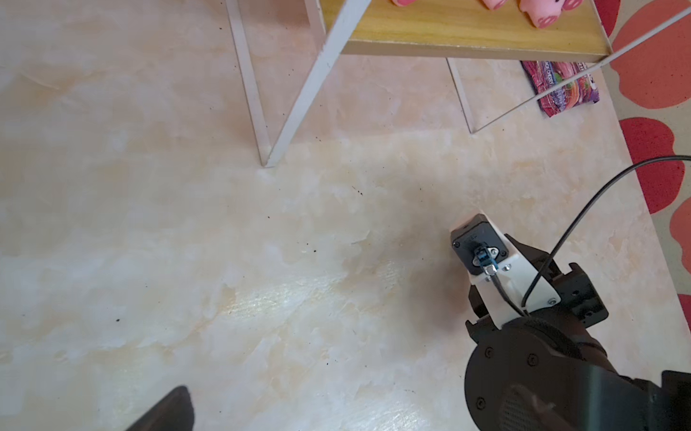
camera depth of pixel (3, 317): 8.3 in.
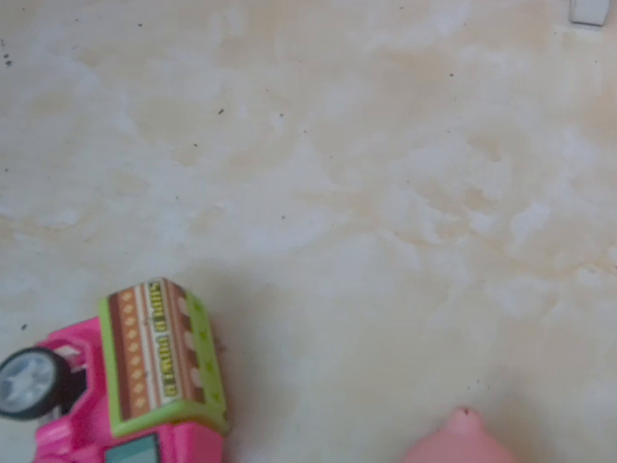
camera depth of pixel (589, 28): 6.2 in.
